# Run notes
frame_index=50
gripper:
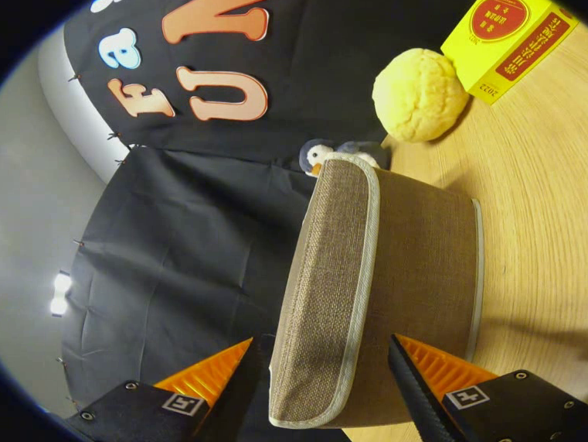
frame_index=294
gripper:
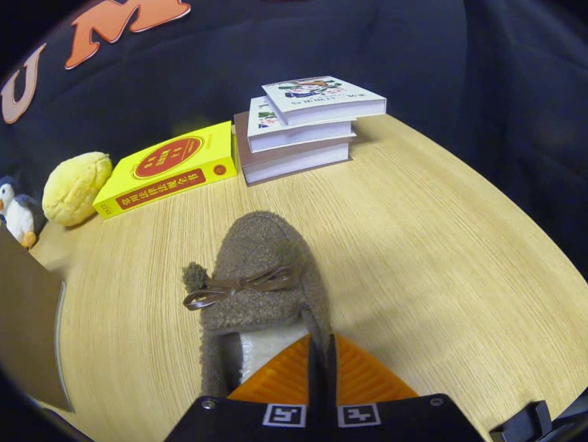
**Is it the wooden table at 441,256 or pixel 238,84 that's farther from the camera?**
Pixel 238,84 is further.

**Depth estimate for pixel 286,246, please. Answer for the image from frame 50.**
It's roughly 102.4 centimeters from the lens.

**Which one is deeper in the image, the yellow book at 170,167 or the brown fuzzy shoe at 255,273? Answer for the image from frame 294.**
The yellow book is farther.

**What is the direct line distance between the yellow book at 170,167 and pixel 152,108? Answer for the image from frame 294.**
About 30.8 centimeters, straight-line.

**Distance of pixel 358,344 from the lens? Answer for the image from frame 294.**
Roughly 17.1 centimeters.

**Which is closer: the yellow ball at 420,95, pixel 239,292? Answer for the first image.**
Closer: the yellow ball at 420,95

